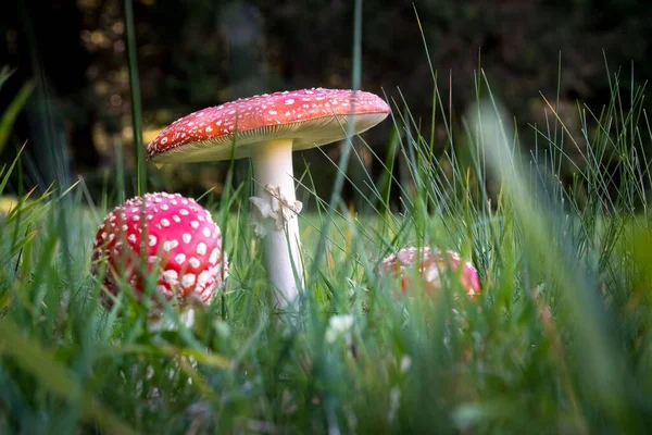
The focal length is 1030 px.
How far is the white mushroom stem near x=278, y=218 from me, looking through this camera? Roughly is fine. About 26 inches
